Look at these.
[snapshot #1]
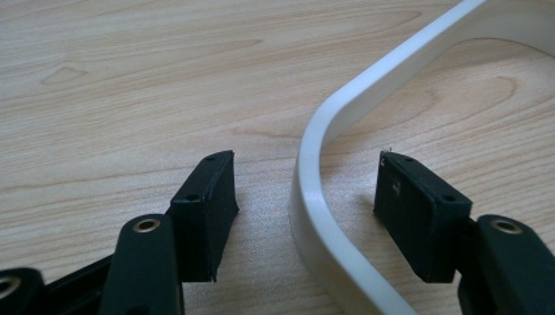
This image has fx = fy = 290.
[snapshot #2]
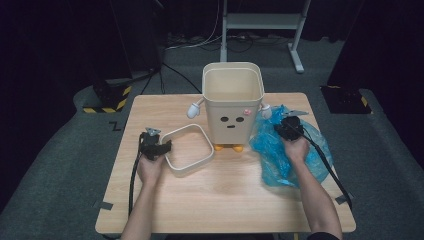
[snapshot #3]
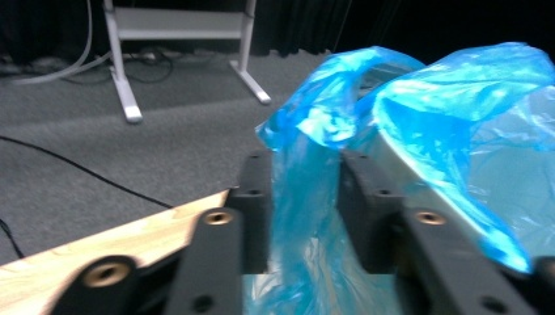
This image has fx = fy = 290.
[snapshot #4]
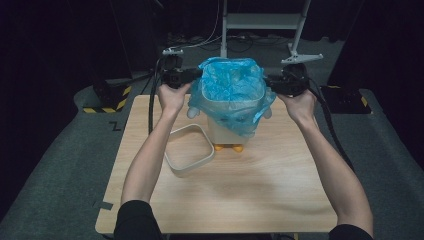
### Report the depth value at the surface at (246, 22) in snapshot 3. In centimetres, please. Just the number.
171.4

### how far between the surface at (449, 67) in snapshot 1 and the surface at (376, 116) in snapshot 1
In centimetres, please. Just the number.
5.4

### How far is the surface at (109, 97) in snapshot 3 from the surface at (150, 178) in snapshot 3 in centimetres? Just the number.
60.1

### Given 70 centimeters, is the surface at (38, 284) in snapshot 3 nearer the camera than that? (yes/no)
yes

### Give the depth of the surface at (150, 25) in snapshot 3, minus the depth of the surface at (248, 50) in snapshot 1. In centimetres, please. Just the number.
132.7

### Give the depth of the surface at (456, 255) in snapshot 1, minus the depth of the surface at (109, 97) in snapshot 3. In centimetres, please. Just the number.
-139.5

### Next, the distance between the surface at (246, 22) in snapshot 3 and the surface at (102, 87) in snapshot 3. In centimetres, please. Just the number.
89.0

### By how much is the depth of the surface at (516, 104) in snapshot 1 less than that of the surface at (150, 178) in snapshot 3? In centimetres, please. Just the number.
103.1

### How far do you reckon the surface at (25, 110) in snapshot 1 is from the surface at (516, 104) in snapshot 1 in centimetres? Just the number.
23.1

